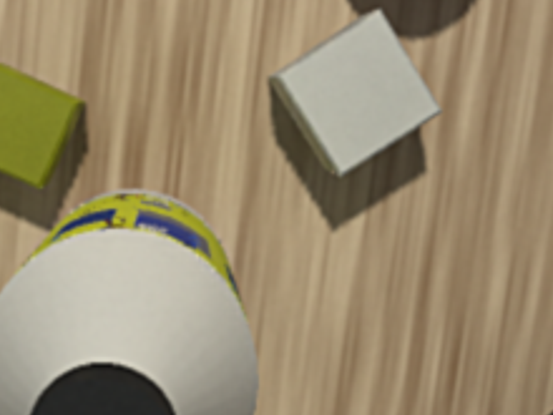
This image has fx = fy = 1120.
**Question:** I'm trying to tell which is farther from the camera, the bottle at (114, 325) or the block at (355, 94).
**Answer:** block

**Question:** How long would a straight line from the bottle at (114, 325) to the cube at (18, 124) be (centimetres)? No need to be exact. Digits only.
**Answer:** 13

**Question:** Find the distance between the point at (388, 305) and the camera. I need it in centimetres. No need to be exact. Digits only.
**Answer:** 39

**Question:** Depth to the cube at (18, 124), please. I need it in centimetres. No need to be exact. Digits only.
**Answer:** 34

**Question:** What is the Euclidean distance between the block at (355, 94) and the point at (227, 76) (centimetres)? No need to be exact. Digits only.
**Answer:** 5

